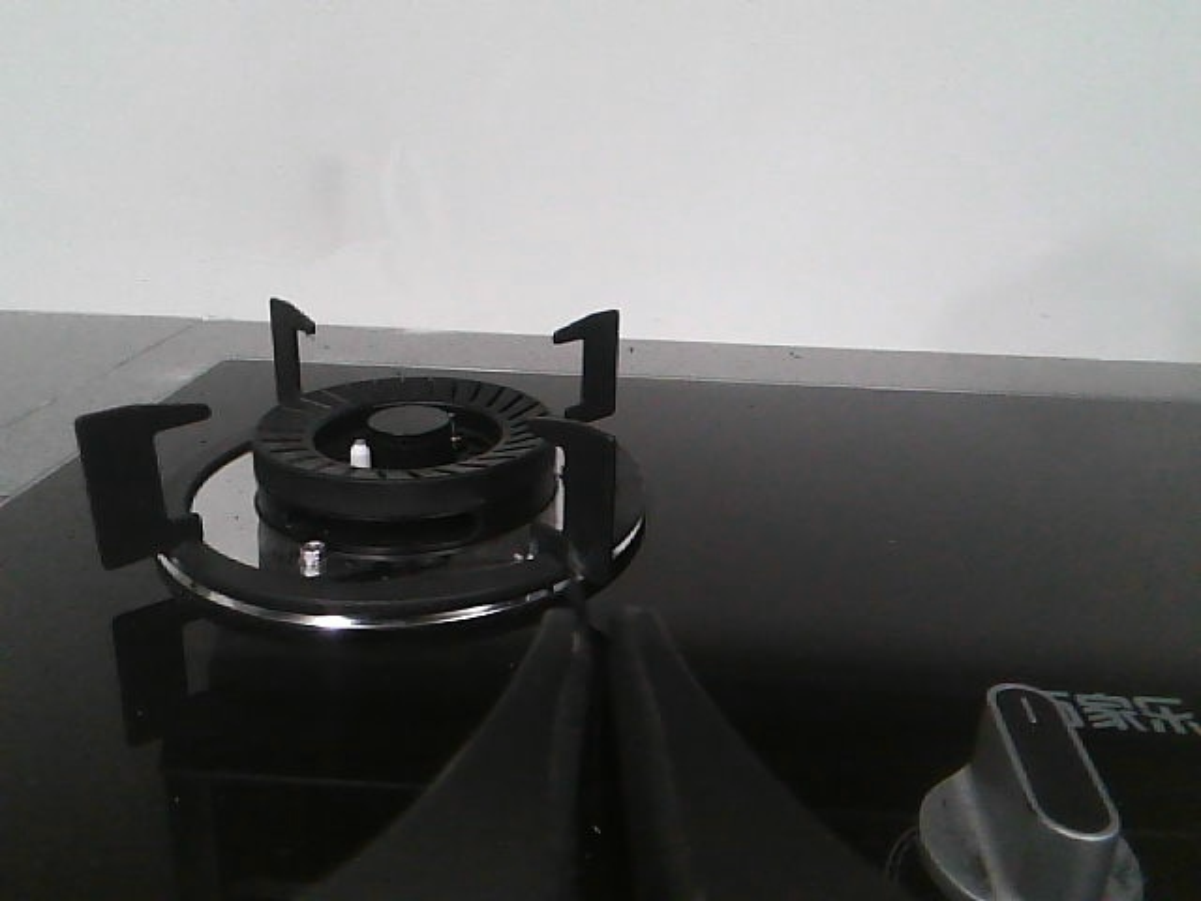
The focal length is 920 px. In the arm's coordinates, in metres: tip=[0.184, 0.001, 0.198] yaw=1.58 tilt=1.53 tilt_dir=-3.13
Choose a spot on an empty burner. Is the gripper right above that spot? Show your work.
Empty burner: at (385, 481)
Going straight down, the gripper lands: below the image
Offset right in the image: about -0.064 m
Offset up in the image: about 0.171 m
Image right, in the arm's axes = (cos(yaw), sin(yaw)) = (cos(1.58), sin(1.58)) = (-0.009, 1.000)
Image up, in the arm's axes = (-sin(yaw), cos(yaw)) = (-1.000, -0.009)
Move = offset right * image right + offset up * image up = -0.064 * (-0.009, 1.000) + 0.171 * (-1.000, -0.009) = (-0.170, -0.066) m
New position = tip + move = (0.184, 0.001) + (-0.170, -0.066) = (0.014, -0.065) m
Distance to move = sqrt((-0.170)^2 + (-0.066)^2) = 0.182 m
Lined up (within 0.02 m)? 0.182 >= 0.02, so no
